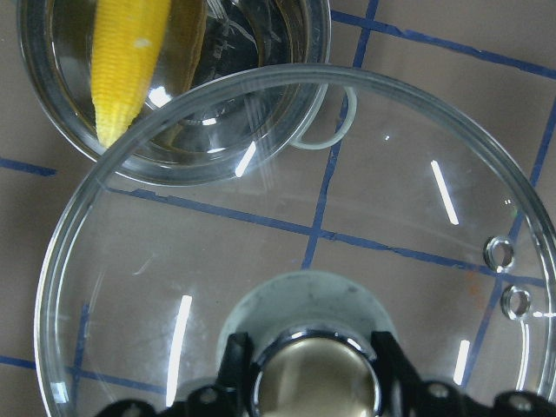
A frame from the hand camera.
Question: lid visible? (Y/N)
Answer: Y

